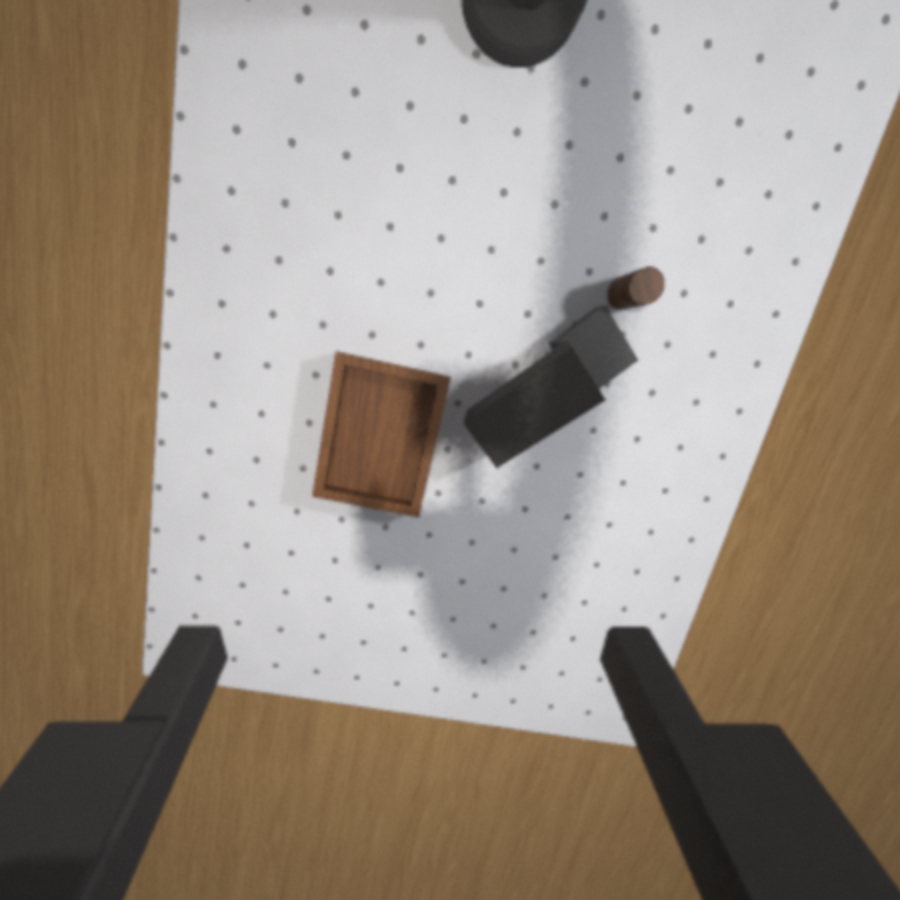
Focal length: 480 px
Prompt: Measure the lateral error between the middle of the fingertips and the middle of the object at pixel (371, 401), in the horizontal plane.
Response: 21 mm.

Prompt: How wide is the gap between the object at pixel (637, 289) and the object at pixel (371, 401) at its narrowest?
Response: 147 mm.

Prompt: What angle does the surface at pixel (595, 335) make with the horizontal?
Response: 0°.

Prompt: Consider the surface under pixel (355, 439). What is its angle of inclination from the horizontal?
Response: 0°.

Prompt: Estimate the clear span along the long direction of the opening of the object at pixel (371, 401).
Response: 107 mm.

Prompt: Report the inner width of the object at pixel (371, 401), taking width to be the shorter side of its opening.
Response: 78 mm.

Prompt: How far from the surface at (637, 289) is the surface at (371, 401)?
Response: 226 mm.

